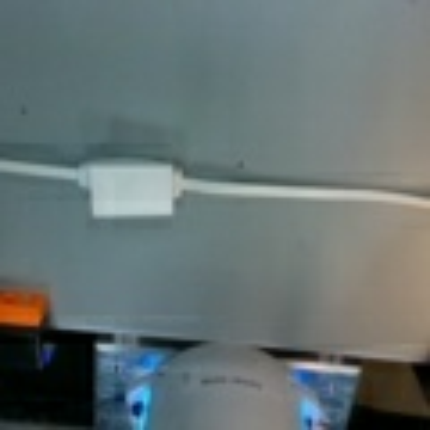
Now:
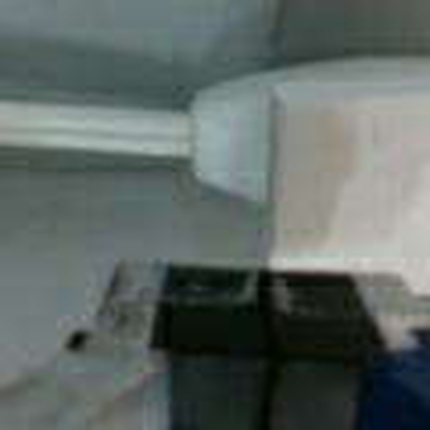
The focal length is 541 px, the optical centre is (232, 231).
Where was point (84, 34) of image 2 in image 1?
[51, 146]
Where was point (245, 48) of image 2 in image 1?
[94, 152]
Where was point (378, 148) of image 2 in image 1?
[114, 177]
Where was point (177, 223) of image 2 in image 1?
[77, 201]
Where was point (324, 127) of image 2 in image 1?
[102, 171]
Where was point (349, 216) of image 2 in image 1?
[111, 193]
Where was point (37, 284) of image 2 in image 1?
[30, 222]
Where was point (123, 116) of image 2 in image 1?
[60, 167]
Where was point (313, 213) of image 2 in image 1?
[103, 192]
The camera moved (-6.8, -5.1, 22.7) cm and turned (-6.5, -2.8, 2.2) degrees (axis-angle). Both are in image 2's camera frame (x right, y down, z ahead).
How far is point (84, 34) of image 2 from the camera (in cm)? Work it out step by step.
In image 1: (51, 146)
Lens distortion: small
Corrected for the turn = (51, 146) rotated by (6.5, 2.8, -2.2) degrees = (72, 90)
Parallax in y = 90 - 34 = 56 px
Pixels from centre = 90 - 231 = -141 px
Depth = (focal length * move down - pixels from centre * move ahead) / parallax = (541 * (-5.1) - (-141) * 22.7) / 56 = (-2759.1 - (-3200.7)) / 56 = 441.6 / 56 = 7.9 cm
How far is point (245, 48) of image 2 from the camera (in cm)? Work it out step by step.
In image 1: (94, 152)
Lens distortion: small
Corrected for the turn = (94, 152) rotated by (6.5, 2.8, -2.2) degrees = (115, 94)
Parallax in x = 115 - 245 = -130 px
Pixels from centre = 115 - 232 = -117 px
Depth = (focal length * move right - pixels from centre * move ahead) / parallax = (541 * (-6.8) - (-117) * 22.7) / (-130) = (-3678.8 - (-2655.9)) / (-130) = -1022.9 / (-130) = 7.9 cm
